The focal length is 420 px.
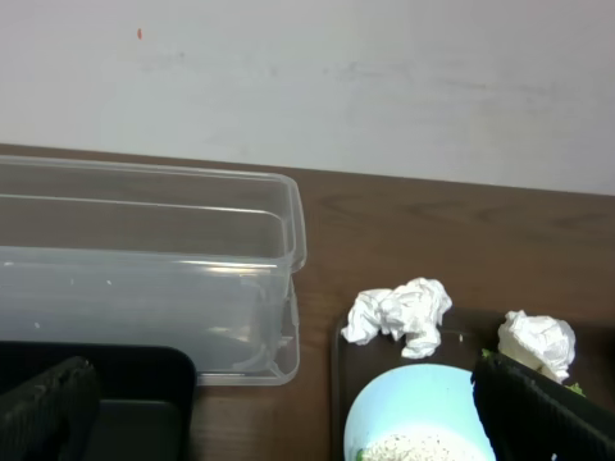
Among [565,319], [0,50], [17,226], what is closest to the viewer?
[17,226]

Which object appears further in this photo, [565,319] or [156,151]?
[156,151]

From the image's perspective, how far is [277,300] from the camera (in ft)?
0.802

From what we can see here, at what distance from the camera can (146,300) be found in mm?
236

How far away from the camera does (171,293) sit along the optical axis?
0.235m

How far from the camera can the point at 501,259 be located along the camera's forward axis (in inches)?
18.23

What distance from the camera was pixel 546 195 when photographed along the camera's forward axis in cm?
62.5

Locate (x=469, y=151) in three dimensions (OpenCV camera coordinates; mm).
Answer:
(231, -113, 610)

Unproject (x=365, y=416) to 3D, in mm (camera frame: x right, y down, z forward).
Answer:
(33, 107, 240)

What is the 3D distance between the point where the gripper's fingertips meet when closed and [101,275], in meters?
0.170

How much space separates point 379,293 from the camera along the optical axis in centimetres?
32.9

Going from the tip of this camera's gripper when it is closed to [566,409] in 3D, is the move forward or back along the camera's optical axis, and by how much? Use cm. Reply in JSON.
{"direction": "back", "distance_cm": 2.5}

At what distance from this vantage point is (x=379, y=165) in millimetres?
618

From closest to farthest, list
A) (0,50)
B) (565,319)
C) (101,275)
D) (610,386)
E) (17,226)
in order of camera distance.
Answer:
(101,275)
(610,386)
(17,226)
(565,319)
(0,50)

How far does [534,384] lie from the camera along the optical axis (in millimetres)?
78

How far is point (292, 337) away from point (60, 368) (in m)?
0.249

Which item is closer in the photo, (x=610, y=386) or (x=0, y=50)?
(x=610, y=386)

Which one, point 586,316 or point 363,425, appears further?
point 586,316

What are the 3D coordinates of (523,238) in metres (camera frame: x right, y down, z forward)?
(0.256, 0.010, 0.508)

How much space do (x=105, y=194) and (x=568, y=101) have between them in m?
0.589

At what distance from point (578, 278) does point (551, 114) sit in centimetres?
25.5

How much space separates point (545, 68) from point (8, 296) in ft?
2.068

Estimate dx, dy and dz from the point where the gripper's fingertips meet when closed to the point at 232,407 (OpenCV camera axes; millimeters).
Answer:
(-42, 81, 172)

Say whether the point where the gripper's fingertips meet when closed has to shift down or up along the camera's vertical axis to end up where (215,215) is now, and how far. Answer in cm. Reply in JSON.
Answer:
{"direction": "up", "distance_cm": 4.7}

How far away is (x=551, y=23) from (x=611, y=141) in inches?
7.83

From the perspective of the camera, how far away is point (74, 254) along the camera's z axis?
22.0cm

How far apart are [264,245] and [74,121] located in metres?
0.397
